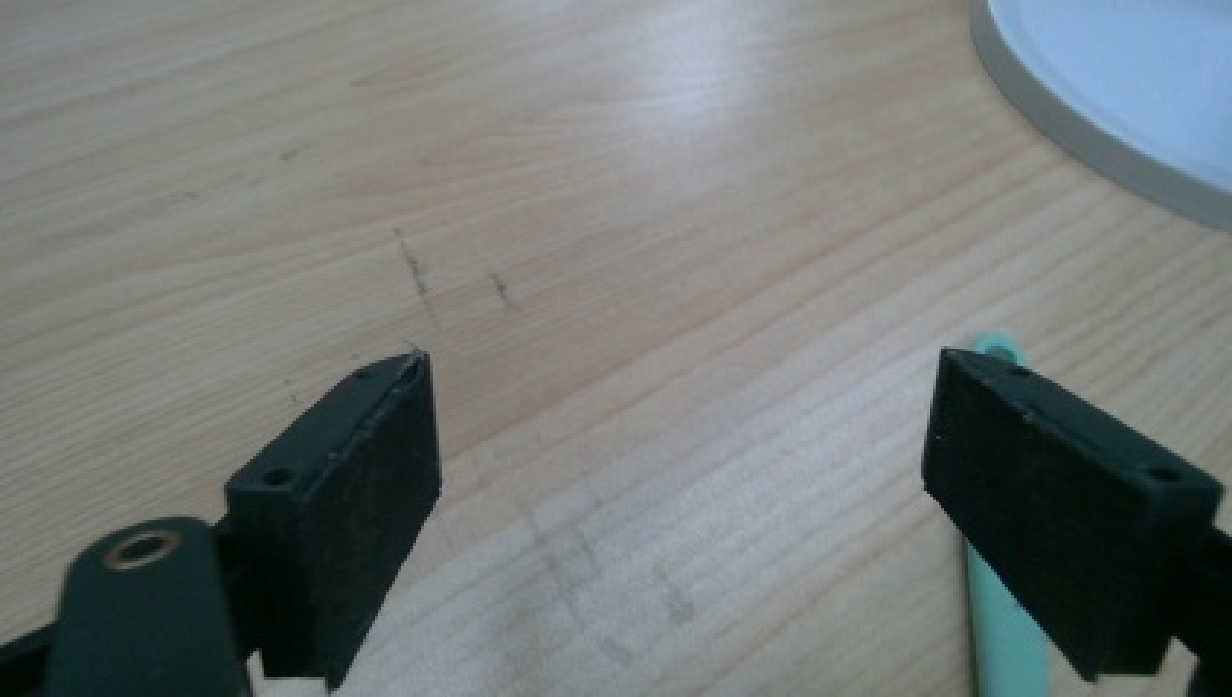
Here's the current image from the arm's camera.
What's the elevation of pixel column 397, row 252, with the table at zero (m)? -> 0.000 meters.
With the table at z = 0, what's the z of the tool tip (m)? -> 0.042 meters.
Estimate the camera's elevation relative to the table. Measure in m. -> 0.141 meters.
